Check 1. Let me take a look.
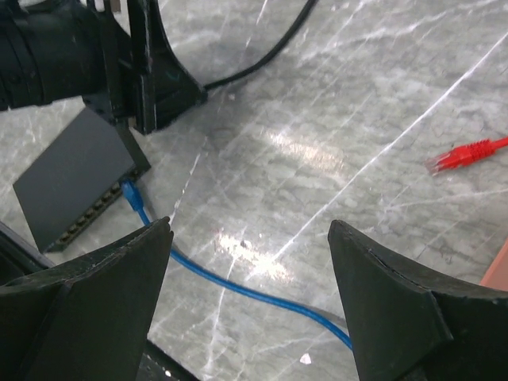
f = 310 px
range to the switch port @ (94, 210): 33.6 cm
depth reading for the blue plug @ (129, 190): 31.7 cm
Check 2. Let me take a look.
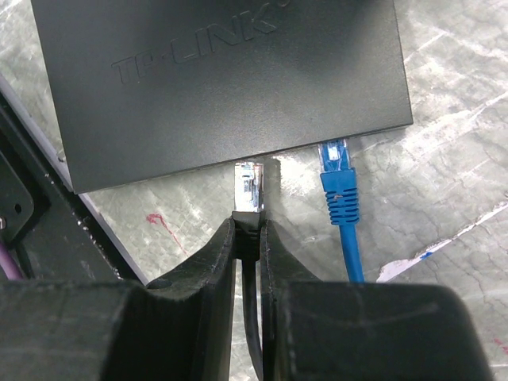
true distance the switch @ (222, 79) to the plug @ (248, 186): 4.5 cm
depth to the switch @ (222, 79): 12.5 cm
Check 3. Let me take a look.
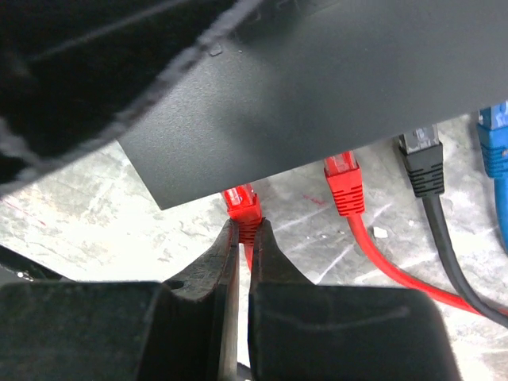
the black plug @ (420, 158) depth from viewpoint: 11.4 cm
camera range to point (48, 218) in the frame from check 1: 34.4 cm
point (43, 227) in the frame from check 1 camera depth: 34.5 cm
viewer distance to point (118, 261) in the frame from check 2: 18.8 cm
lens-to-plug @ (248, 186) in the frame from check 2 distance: 13.4 cm
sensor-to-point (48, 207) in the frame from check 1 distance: 34.6 cm
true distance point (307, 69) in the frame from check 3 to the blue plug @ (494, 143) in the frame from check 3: 7.7 cm
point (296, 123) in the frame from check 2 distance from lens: 11.8 cm
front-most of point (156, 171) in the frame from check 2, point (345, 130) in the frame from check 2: point (345, 130) in the frame from check 2
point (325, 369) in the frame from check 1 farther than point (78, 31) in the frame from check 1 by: 4.9 cm
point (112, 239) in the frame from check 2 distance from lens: 18.9 cm
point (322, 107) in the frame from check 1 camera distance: 27.4 cm
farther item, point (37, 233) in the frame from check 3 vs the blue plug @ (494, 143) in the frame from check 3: point (37, 233) in the frame from check 3
